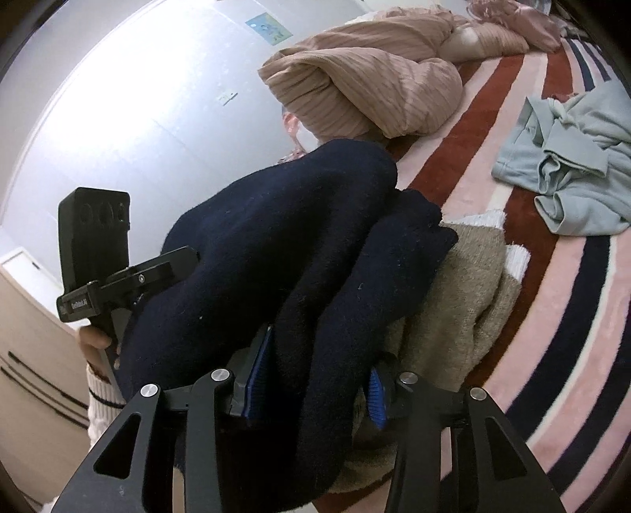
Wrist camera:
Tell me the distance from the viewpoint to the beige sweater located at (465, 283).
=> 15.5 centimetres.
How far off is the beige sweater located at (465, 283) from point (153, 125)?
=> 211.0 centimetres.
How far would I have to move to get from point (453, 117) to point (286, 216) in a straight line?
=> 45.5 centimetres.
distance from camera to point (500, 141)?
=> 24.2 centimetres.
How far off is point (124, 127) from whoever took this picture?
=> 124.1 centimetres.
